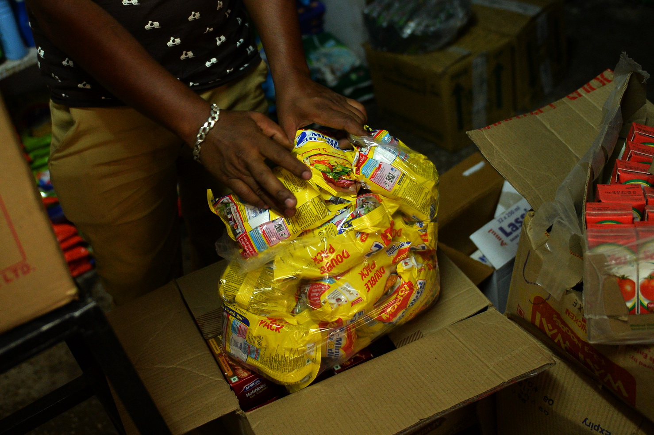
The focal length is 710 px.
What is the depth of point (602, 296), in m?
0.899
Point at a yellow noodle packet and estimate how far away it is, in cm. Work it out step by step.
Location: (339, 240)
Endpoints: (275, 278), (398, 205)
Apparent size = √((398 − 275)² + (278 − 205)²) = 143 px
Real size ≈ 19.3 cm
Distance from the camera = focal length × real size ÷ apparent size = 710 × 19.3 ÷ 143 = 95.8 cm
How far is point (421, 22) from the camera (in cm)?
191.5
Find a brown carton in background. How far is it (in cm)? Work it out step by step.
Location: (447, 87)
Endpoints: (376, 96), (512, 78)
Apparent size = √((512 − 376)² + (96 − 78)²) = 137 px
Real size ≈ 37.3 cm
Distance from the camera = focal length × real size ÷ apparent size = 710 × 37.3 ÷ 137 = 193.3 cm
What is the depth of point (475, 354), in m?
0.982
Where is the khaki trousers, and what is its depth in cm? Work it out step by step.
Location: (139, 189)
Endpoints: (108, 291), (263, 62)
Apparent size = √((263 − 108)² + (291 − 62)²) = 277 px
Real size ≈ 45.1 cm
Distance from the camera = focal length × real size ÷ apparent size = 710 × 45.1 ÷ 277 = 115.6 cm
